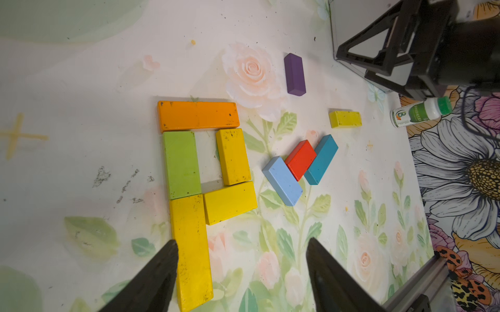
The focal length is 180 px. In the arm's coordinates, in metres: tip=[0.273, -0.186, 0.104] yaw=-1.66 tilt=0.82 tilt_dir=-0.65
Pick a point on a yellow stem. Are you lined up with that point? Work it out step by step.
Yellow stem: pixel (191, 251)
Where the gripper would land if lowered vertically: (200, 223)
Gap right in the image ≈ -0.008 m
Gap up in the image ≈ -0.022 m
Image right, in the arm's axes = (cos(yaw), sin(yaw)) = (cos(-1.66), sin(-1.66)) = (-0.089, -0.996)
Image up, in the arm's axes = (-sin(yaw), cos(yaw)) = (0.996, -0.089)
Move = gap right × image right + gap up × image up = -0.008 × (-0.089, -0.996) + (-0.022) × (0.996, -0.089) = (-0.021, 0.010) m
New position = tip + move = (0.273, -0.186) + (-0.021, 0.010) = (0.252, -0.176) m
Length of the move = √((-0.021)² + 0.010²) = 0.023 m
Lined up (within 0.02 m)? 0.023 ≥ 0.02, so no
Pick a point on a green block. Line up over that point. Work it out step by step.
Green block: pixel (181, 164)
Where the gripper would land if lowered vertically: (200, 223)
Gap right in the image ≈ -0.021 m
Gap up in the image ≈ 0.052 m
Image right, in the arm's axes = (cos(yaw), sin(yaw)) = (cos(-1.66), sin(-1.66)) = (-0.089, -0.996)
Image up, in the arm's axes = (-sin(yaw), cos(yaw)) = (0.996, -0.089)
Move = gap right × image right + gap up × image up = -0.021 × (-0.089, -0.996) + 0.052 × (0.996, -0.089) = (0.054, 0.016) m
New position = tip + move = (0.273, -0.186) + (0.054, 0.016) = (0.327, -0.170) m
Length of the move = √(0.054² + 0.016²) = 0.056 m
Lined up already (within 0.02 m)? 0.056 ≥ 0.02, so no
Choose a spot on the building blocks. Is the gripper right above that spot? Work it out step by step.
Building blocks: pixel (198, 116)
Where the gripper would land if lowered vertically: (200, 223)
Gap right in the image ≈ -0.006 m
Gap up in the image ≈ 0.102 m
Image right, in the arm's axes = (cos(yaw), sin(yaw)) = (cos(-1.66), sin(-1.66)) = (-0.089, -0.996)
Image up, in the arm's axes = (-sin(yaw), cos(yaw)) = (0.996, -0.089)
Move = gap right × image right + gap up × image up = -0.006 × (-0.089, -0.996) + 0.102 × (0.996, -0.089) = (0.102, -0.003) m
New position = tip + move = (0.273, -0.186) + (0.102, -0.003) = (0.375, -0.189) m
Length of the move = √(0.102² + (-0.003)²) = 0.102 m
Lined up (within 0.02 m)? 0.102 ≥ 0.02, so no
